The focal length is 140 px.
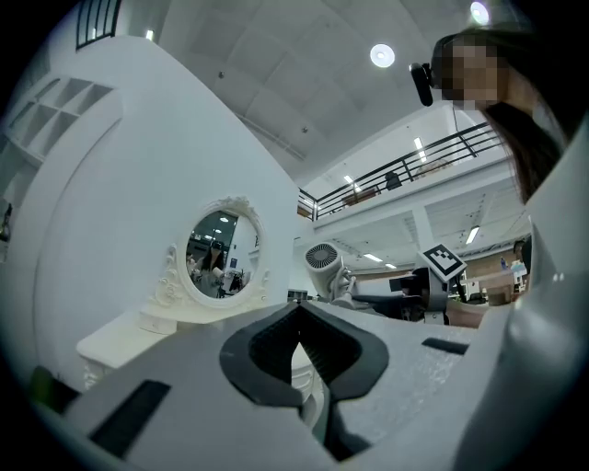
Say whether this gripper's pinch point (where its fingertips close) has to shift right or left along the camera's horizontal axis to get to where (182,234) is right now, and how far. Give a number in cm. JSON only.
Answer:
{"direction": "left", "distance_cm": 63.6}

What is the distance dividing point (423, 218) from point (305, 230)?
2595 millimetres

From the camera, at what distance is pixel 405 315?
0.157m

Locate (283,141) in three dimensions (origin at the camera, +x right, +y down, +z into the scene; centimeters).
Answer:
(-41.3, -328.9, 434.0)

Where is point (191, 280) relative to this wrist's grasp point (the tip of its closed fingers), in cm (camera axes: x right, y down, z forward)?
(-58.6, 20.1, 54.0)

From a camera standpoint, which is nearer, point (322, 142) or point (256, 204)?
point (256, 204)

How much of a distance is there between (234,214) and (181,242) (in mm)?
388

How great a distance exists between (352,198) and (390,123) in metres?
2.783

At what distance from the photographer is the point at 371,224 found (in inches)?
106.19

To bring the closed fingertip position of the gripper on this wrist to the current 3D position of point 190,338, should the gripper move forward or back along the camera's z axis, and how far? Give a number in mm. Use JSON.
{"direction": "back", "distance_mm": 58}

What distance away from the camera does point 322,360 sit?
7.6 cm

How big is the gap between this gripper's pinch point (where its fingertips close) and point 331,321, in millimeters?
38

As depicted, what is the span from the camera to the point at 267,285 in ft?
2.965

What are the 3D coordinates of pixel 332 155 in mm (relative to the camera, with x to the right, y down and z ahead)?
(1272, -2715, 4332)

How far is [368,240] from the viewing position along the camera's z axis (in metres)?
3.674

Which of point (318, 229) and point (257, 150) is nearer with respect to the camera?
point (257, 150)

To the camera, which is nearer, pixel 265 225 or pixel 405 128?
pixel 265 225

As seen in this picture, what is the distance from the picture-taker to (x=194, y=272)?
0.686m

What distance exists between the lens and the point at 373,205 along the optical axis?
2.499m

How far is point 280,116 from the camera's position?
11.848ft

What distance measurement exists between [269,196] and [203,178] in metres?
0.512

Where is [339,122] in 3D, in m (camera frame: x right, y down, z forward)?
(1.351, -3.489, 3.539)

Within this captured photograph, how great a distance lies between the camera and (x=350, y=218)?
300.4 cm

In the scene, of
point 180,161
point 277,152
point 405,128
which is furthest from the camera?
point 277,152

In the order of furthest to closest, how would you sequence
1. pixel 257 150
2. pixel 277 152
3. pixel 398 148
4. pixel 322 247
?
pixel 277 152 > pixel 398 148 > pixel 257 150 > pixel 322 247

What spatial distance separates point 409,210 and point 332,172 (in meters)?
3.729

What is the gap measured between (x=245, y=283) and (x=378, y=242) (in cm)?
393.7
